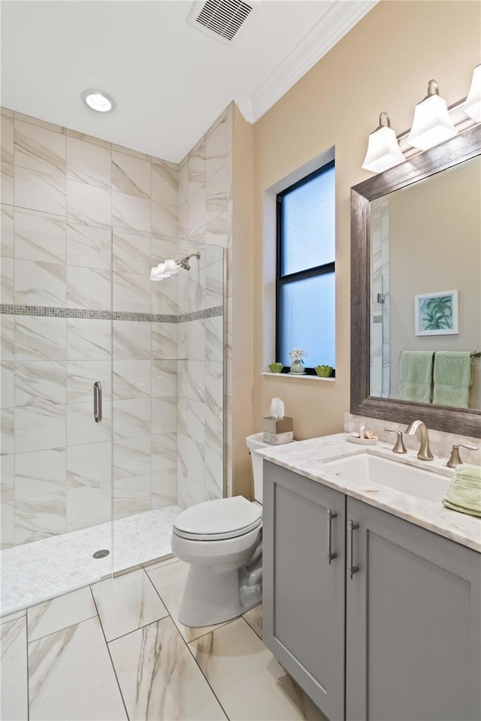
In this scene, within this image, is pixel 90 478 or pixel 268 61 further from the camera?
pixel 90 478

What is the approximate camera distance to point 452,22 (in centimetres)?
126

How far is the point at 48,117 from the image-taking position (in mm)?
2398

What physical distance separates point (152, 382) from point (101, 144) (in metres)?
1.78

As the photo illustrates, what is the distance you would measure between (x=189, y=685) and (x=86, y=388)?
1.78 m

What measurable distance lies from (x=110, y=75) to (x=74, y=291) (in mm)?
1283

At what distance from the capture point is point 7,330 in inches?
89.5

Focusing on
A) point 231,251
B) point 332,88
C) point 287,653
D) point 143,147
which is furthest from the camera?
point 143,147

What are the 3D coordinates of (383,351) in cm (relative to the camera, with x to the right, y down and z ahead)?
(60, -4, 151)

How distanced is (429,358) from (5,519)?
8.46ft

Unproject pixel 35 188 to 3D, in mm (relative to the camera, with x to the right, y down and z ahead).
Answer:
(-1372, -1156, 2414)

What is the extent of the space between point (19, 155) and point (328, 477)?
273cm

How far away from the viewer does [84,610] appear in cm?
172

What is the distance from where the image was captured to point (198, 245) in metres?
2.44

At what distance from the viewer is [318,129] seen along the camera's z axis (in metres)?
1.84

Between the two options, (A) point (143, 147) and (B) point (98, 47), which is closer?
(B) point (98, 47)

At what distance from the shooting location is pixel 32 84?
2107mm

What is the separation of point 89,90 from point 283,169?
1262 millimetres

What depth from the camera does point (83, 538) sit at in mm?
2402

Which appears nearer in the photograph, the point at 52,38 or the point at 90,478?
the point at 52,38

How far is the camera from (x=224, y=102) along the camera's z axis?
2.28 m

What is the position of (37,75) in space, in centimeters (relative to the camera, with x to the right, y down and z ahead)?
(-115, -162, 204)

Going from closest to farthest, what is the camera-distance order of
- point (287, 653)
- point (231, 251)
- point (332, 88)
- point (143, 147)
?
point (287, 653) → point (332, 88) → point (231, 251) → point (143, 147)
